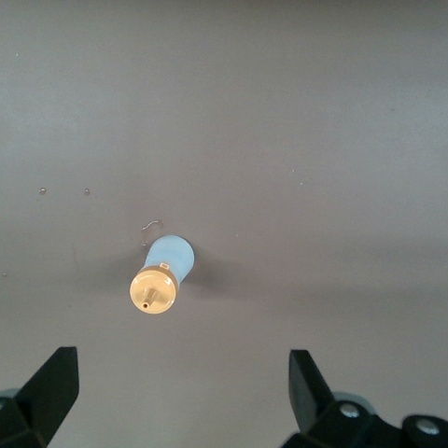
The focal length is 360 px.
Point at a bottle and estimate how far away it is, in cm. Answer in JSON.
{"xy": [169, 260], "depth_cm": 45.6}
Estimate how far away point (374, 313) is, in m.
0.57
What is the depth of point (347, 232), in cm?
55.4
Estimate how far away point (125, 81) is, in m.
0.52
